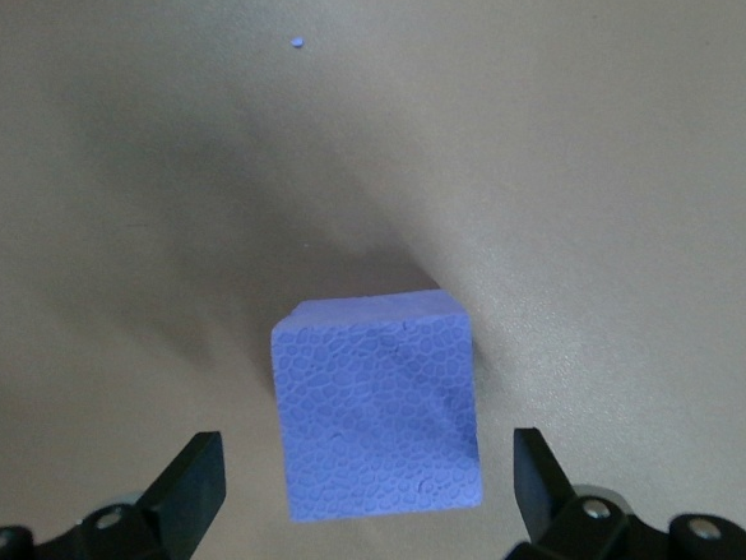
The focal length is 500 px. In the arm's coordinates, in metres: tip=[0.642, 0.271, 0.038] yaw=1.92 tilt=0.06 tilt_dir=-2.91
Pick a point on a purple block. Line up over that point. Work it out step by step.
Purple block: pixel (375, 369)
Where the gripper would land: (369, 435)
Error right in the picture ≈ 0.003 m
Error up in the picture ≈ 0.026 m
Picture right, in the arm's axes = (cos(yaw), sin(yaw)) = (cos(1.92), sin(1.92)) = (-0.342, 0.940)
Picture up, in the arm's axes = (-sin(yaw), cos(yaw)) = (-0.940, -0.342)
Move = error right × picture right + error up × picture up = 0.003 × (-0.342, 0.940) + 0.026 × (-0.940, -0.342) = (-0.025, -0.006) m
Goal = tip + move = (0.642, 0.271) + (-0.025, -0.006) = (0.617, 0.265) m
Length of the move = √((-0.025)² + (-0.006)²) = 0.026 m
Lined up to begin with (within 0.02 m)? 0.026 ≥ 0.02, so no
